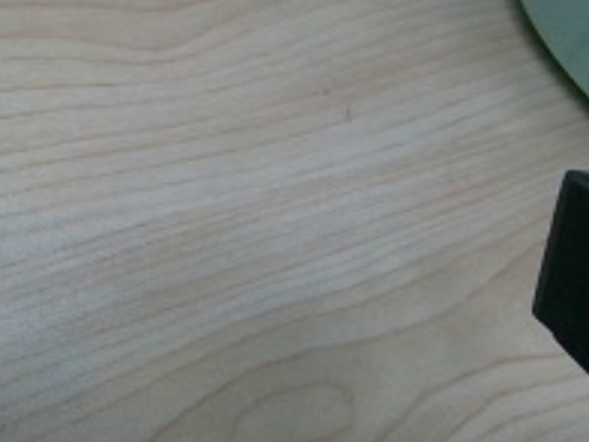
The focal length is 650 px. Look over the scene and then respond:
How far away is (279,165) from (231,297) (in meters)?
0.037

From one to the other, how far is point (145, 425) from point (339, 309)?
0.046m

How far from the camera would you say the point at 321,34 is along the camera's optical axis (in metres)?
0.182

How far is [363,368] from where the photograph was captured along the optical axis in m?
0.131

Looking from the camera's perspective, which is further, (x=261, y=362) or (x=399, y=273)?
(x=399, y=273)

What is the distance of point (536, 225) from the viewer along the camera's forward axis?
166 mm

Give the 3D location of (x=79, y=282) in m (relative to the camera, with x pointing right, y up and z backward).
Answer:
(-0.041, -0.012, -0.121)

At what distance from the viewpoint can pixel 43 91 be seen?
142 millimetres

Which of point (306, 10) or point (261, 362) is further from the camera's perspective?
point (306, 10)

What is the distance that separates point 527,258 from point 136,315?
90 millimetres

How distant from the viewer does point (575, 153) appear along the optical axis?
0.185 metres

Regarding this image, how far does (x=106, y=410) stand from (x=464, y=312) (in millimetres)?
77

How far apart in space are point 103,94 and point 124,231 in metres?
0.038

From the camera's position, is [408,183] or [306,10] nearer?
[408,183]

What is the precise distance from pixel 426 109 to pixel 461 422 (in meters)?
0.081

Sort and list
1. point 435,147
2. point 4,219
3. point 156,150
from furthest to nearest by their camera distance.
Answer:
point 435,147, point 156,150, point 4,219

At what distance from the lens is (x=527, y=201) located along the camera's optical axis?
169mm

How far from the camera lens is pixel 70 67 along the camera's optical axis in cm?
14.8

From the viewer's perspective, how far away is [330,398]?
4.95 inches

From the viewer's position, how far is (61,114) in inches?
5.51

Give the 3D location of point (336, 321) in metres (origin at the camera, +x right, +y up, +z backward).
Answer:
(0.008, -0.020, -0.135)

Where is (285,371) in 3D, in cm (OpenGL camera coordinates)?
(-0.2, -2.8, -12.6)

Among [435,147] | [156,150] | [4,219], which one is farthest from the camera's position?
[435,147]
